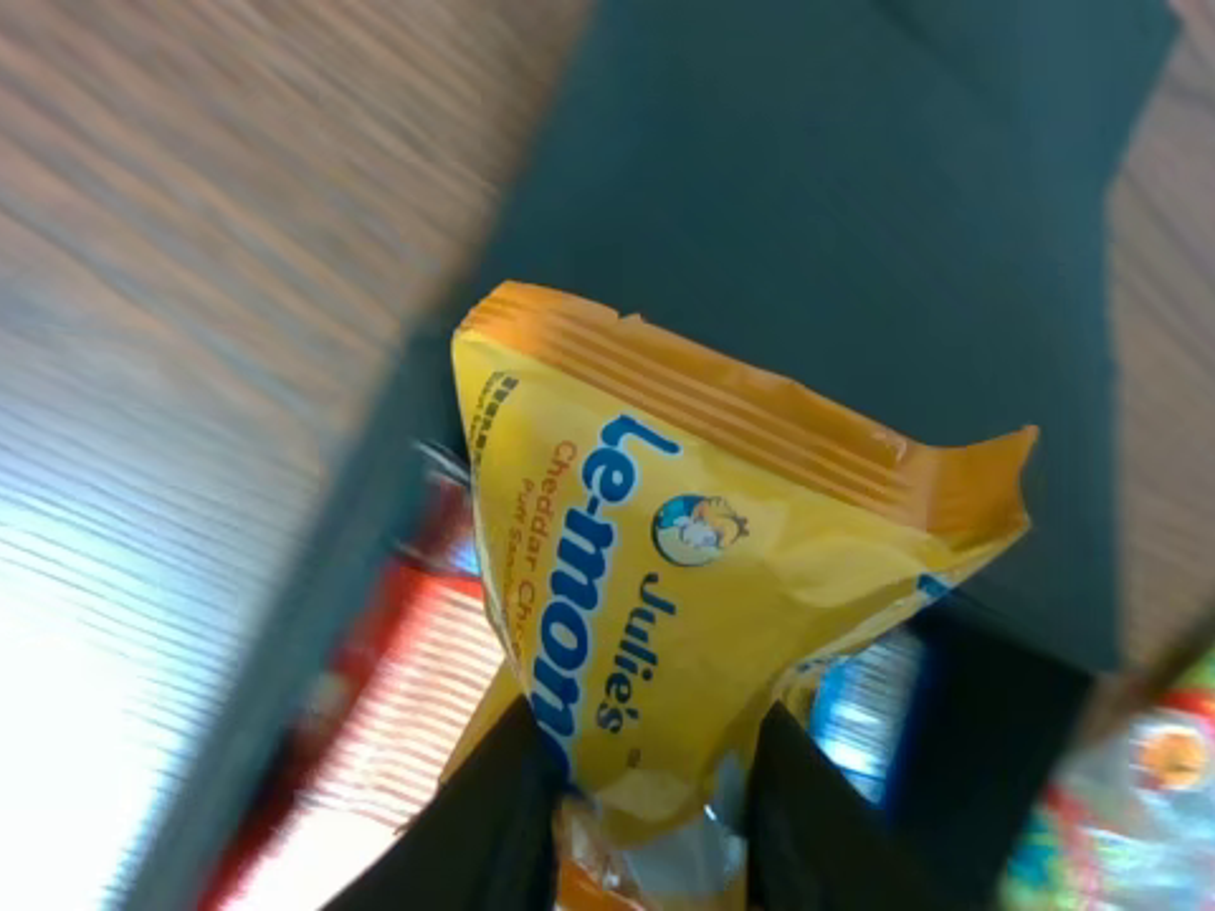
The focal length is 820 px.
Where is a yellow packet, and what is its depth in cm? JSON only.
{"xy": [725, 527], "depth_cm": 7.2}
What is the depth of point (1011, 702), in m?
0.230
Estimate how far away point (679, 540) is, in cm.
7.3
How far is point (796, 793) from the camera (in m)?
0.071
